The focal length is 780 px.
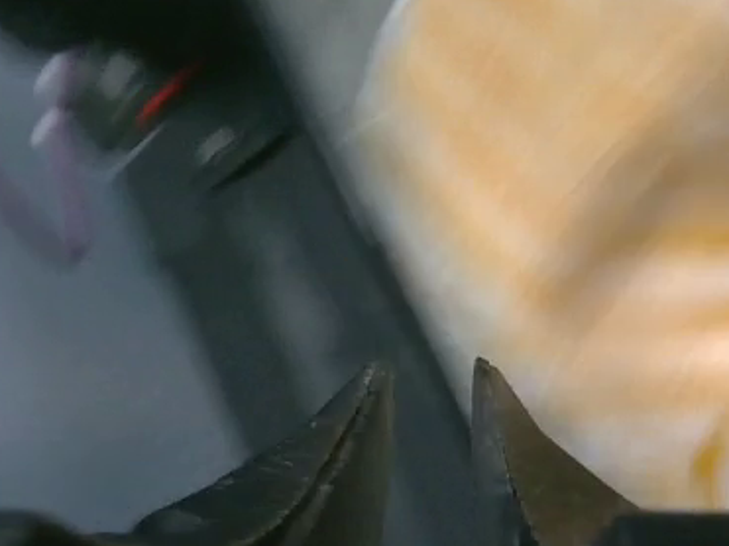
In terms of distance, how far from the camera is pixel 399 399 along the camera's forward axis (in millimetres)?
360

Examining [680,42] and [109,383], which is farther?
[109,383]

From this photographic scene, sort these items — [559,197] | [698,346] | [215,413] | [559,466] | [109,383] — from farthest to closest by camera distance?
1. [109,383]
2. [215,413]
3. [559,197]
4. [698,346]
5. [559,466]

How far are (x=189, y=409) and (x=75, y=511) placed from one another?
0.119 m

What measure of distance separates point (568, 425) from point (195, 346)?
0.695 ft

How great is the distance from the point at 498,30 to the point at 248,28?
0.135 m

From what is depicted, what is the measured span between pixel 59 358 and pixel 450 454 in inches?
10.64

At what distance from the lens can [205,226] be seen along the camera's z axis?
1.397 feet

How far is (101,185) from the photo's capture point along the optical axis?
1.551 ft

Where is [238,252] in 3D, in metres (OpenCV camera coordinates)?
(-0.064, -0.011, 0.413)

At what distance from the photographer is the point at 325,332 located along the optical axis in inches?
15.08

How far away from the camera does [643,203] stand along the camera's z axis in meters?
0.299

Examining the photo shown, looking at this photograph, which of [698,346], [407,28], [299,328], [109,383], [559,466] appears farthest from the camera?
[109,383]

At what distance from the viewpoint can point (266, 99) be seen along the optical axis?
39.5cm

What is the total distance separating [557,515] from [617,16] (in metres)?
0.275

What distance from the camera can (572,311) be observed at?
1.037 ft

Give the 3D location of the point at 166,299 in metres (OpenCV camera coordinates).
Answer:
(-0.109, 0.015, 0.444)

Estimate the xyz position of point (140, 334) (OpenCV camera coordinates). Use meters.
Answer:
(-0.126, 0.035, 0.456)

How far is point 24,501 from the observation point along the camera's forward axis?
1.689 feet

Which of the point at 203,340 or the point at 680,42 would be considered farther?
the point at 203,340

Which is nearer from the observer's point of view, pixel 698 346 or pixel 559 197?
pixel 698 346

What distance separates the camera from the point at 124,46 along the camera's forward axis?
389 millimetres

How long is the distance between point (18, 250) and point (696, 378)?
1.369ft
